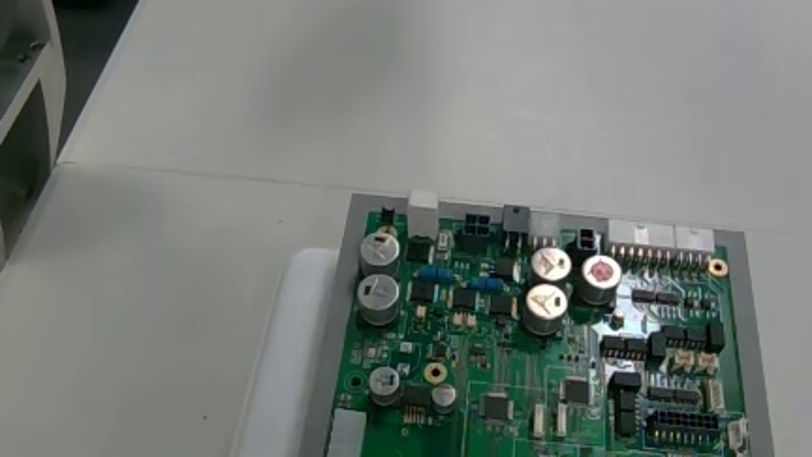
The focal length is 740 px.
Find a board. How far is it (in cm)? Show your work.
Location: (624, 414)
Edge pixels: (342, 351), (745, 400)
Size in pixels = √((745 - 342)² + (400 - 351)²) = 406 px
True size ≈ 17.3 cm
Depth = focal length · true size / size in pixels = 740 · 17.3 / 406 = 31.5 cm
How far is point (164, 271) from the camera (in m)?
0.504
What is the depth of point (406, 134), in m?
0.581
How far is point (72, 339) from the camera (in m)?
0.474
